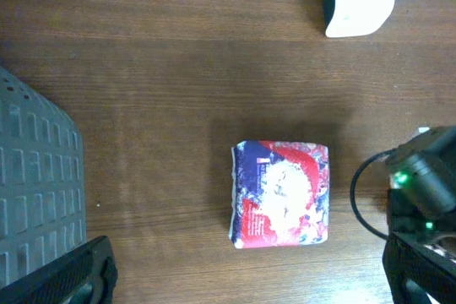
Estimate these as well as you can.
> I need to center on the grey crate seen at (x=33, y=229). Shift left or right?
Left.
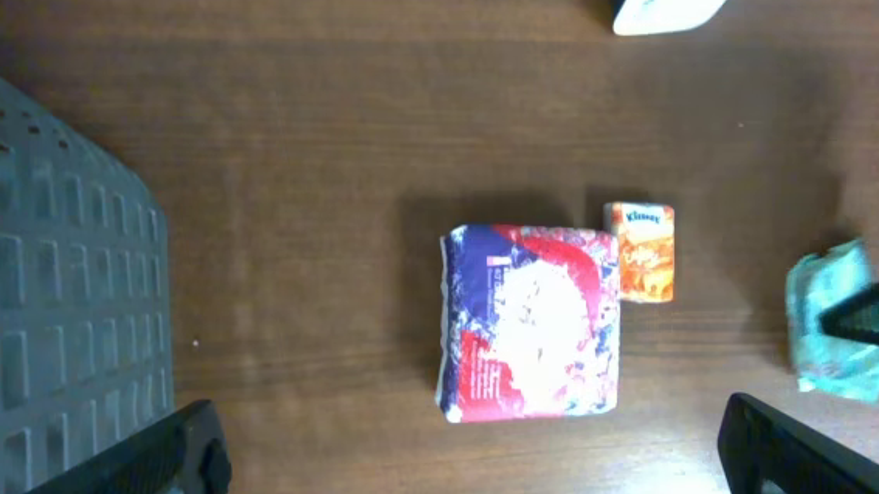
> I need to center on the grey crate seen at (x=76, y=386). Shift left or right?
Left.
